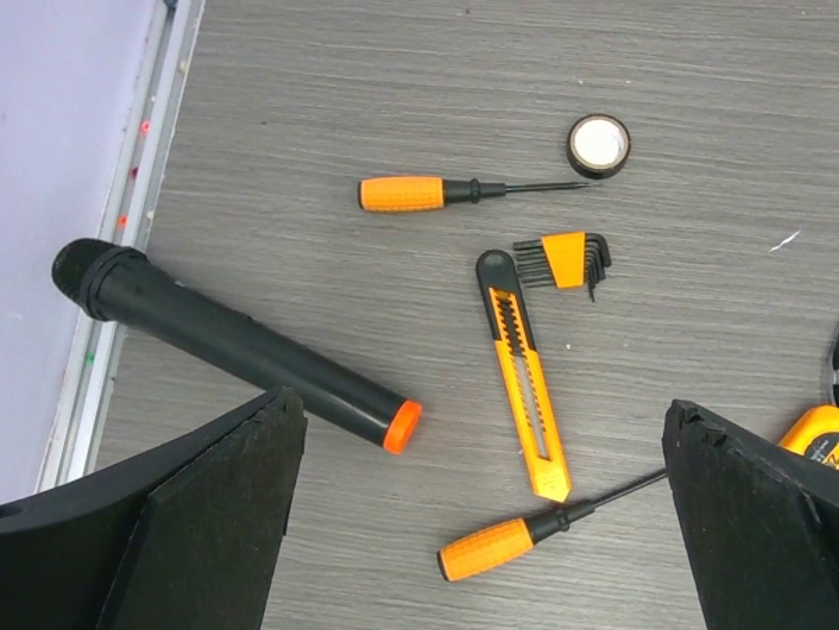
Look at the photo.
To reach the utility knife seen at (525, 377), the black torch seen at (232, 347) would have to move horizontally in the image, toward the right.
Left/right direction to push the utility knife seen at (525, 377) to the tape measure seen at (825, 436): right.
